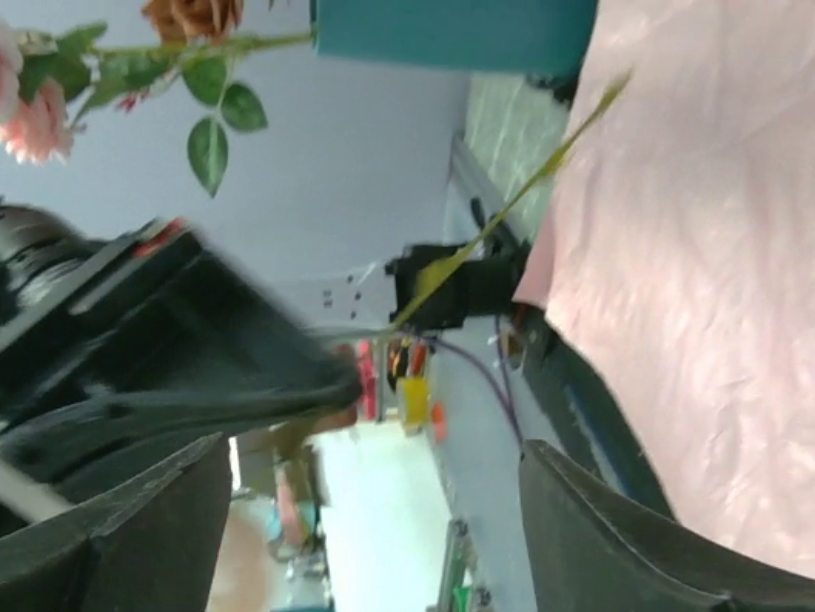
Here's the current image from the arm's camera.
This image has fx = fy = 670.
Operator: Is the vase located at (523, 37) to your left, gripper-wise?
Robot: No.
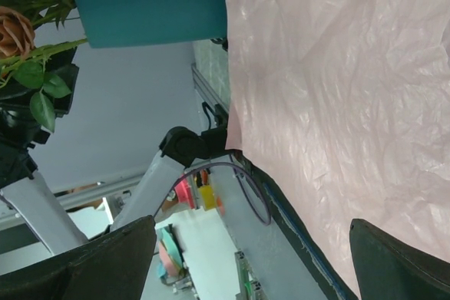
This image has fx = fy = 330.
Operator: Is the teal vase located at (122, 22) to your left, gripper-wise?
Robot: Yes.
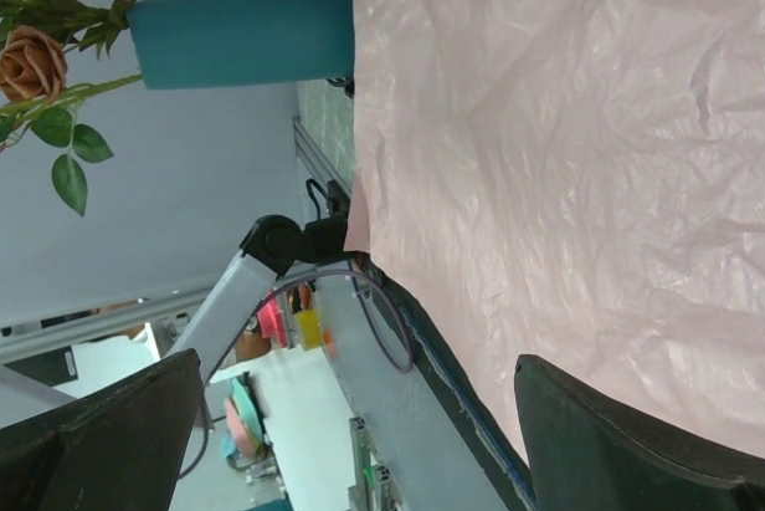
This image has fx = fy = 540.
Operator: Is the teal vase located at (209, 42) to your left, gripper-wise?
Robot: Yes.
